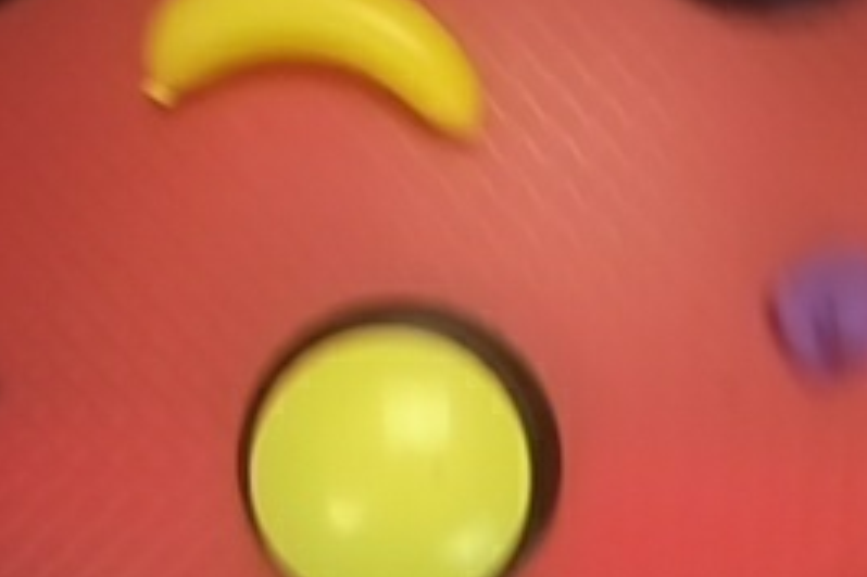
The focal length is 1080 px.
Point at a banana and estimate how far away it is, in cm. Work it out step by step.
Pixel: (242, 14)
Edge pixels: (152, 22), (466, 56)
Size in pixels = √((466 − 152)² + (56 − 22)²) = 316 px
True size ≈ 7.9 cm
Distance = focal length × true size / size in pixels = 1080 × 7.9 / 316 = 27.0 cm
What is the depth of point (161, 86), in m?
0.27
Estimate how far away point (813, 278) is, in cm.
28.3
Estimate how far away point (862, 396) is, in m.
0.29
